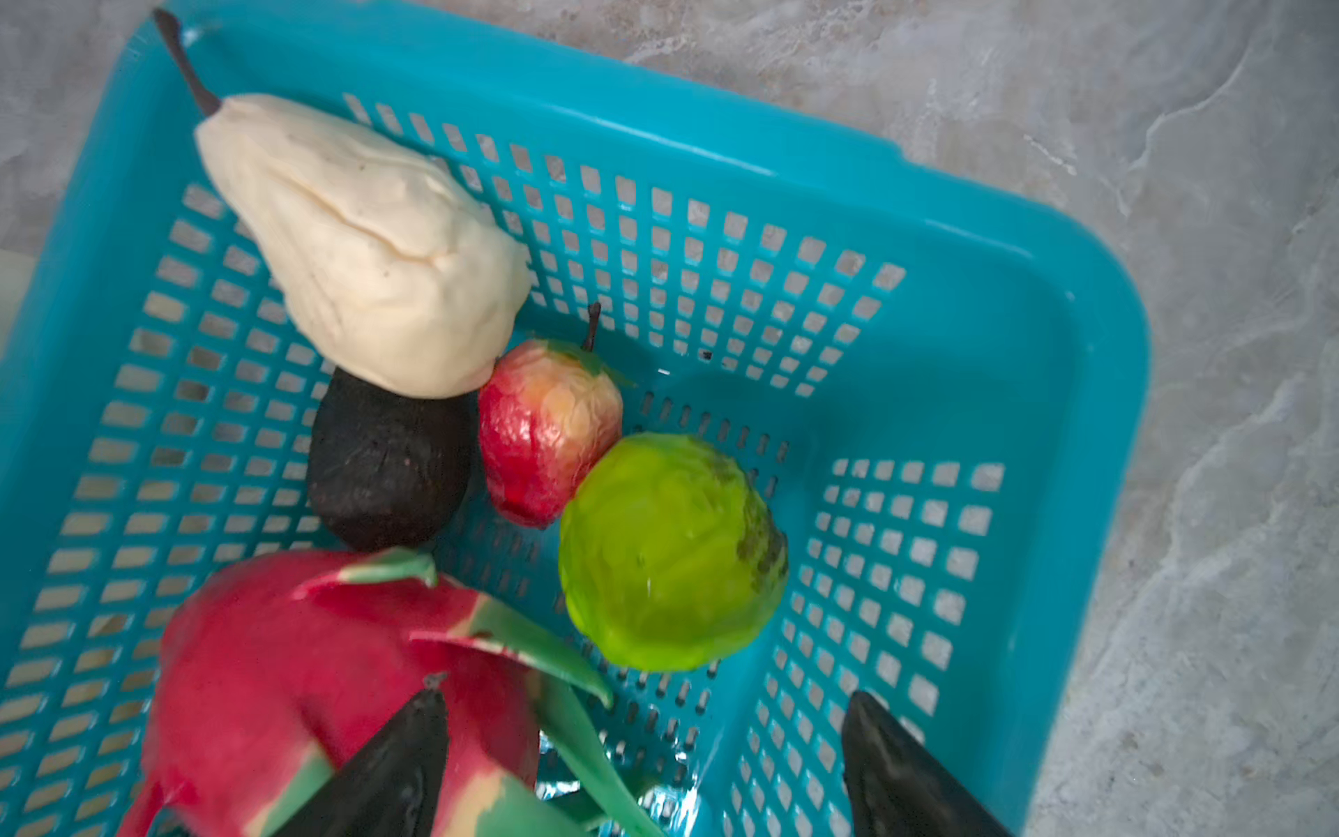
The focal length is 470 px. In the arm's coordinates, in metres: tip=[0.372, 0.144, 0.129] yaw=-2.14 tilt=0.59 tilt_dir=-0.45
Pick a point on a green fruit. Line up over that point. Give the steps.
Green fruit: pixel (671, 553)
Where the gripper would land: (665, 648)
Gap right in the image ≈ 0.002 m
Gap up in the image ≈ 0.025 m
Image right, in the arm's axes = (cos(yaw), sin(yaw)) = (cos(-2.14), sin(-2.14)) = (-0.539, -0.842)
Image up, in the arm's axes = (-sin(yaw), cos(yaw)) = (0.842, -0.539)
Move = gap right * image right + gap up * image up = 0.002 * (-0.539, -0.842) + 0.025 * (0.842, -0.539) = (0.020, -0.015) m
Goal = tip + move = (0.372, 0.144) + (0.020, -0.015) = (0.392, 0.129) m
Length of the move = sqrt(0.020^2 + (-0.015)^2) = 0.025 m
Lined up to begin with (within 0.02 m)? 0.025 >= 0.02, so no
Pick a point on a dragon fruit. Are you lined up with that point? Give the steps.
Dragon fruit: pixel (309, 640)
Where the gripper would land: (665, 648)
Gap right in the image ≈ -0.100 m
Gap up in the image ≈ 0.000 m
Image right, in the arm's axes = (cos(yaw), sin(yaw)) = (cos(-2.14), sin(-2.14)) = (-0.539, -0.842)
Image up, in the arm's axes = (-sin(yaw), cos(yaw)) = (0.842, -0.539)
Move = gap right * image right + gap up * image up = -0.100 * (-0.539, -0.842) + 0.000 * (0.842, -0.539) = (0.054, 0.084) m
Goal = tip + move = (0.372, 0.144) + (0.054, 0.084) = (0.426, 0.228) m
Length of the move = sqrt(0.054^2 + 0.084^2) = 0.100 m
Lined up (within 0.02 m)? 0.100 >= 0.02, so no
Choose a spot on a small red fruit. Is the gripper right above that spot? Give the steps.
Small red fruit: pixel (551, 402)
Where the gripper would land: (665, 648)
Gap right in the image ≈ -0.041 m
Gap up in the image ≈ 0.069 m
Image right, in the arm's axes = (cos(yaw), sin(yaw)) = (cos(-2.14), sin(-2.14)) = (-0.539, -0.842)
Image up, in the arm's axes = (-sin(yaw), cos(yaw)) = (0.842, -0.539)
Move = gap right * image right + gap up * image up = -0.041 * (-0.539, -0.842) + 0.069 * (0.842, -0.539) = (0.080, -0.003) m
Goal = tip + move = (0.372, 0.144) + (0.080, -0.003) = (0.452, 0.141) m
Length of the move = sqrt(0.080^2 + (-0.003)^2) = 0.080 m
Lined up (within 0.02 m)? 0.080 >= 0.02, so no
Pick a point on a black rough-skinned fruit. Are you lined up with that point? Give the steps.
Black rough-skinned fruit: pixel (392, 446)
Where the gripper would land: (665, 648)
Gap right in the image ≈ -0.098 m
Gap up in the image ≈ 0.055 m
Image right, in the arm's axes = (cos(yaw), sin(yaw)) = (cos(-2.14), sin(-2.14)) = (-0.539, -0.842)
Image up, in the arm's axes = (-sin(yaw), cos(yaw)) = (0.842, -0.539)
Move = gap right * image right + gap up * image up = -0.098 * (-0.539, -0.842) + 0.055 * (0.842, -0.539) = (0.099, 0.053) m
Goal = tip + move = (0.372, 0.144) + (0.099, 0.053) = (0.471, 0.197) m
Length of the move = sqrt(0.099^2 + 0.053^2) = 0.112 m
Lined up (within 0.02 m)? 0.112 >= 0.02, so no
